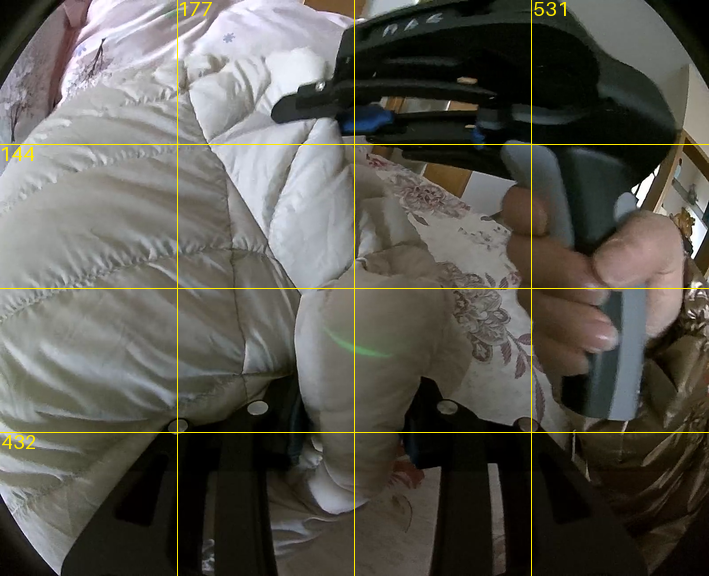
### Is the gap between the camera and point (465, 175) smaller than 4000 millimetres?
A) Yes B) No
A

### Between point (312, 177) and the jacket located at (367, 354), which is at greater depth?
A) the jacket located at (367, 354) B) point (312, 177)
B

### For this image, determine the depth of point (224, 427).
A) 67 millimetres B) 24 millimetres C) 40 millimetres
A

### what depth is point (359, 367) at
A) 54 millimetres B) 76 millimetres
B

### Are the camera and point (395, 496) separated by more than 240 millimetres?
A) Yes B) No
B

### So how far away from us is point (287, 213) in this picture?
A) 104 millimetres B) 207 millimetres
A

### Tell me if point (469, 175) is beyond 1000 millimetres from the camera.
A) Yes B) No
A

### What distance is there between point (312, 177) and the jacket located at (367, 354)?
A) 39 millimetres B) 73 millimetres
B

